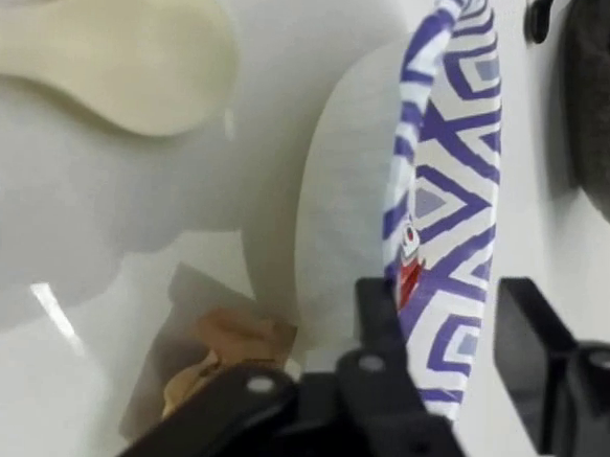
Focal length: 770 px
Less than 6 inches between the lens and the patterned bowl located at (x=462, y=162)? (yes/no)
no
Less than 3 inches between the lens and the pale spoon located at (x=141, y=52)? (yes/no)
no
Less than 2 inches between the lens and pixel (x=269, y=371)? (yes/no)
no
